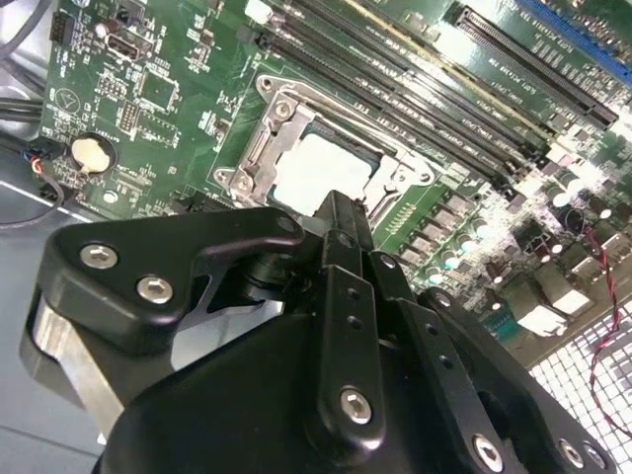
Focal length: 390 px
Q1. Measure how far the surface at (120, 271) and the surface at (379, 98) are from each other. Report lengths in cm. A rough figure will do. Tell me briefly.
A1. It's about 15 cm.

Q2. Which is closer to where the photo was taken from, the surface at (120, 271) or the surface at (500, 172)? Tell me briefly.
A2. The nearer one is the surface at (120, 271).

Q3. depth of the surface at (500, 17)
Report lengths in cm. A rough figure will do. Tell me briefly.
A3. Looks like 17 cm.

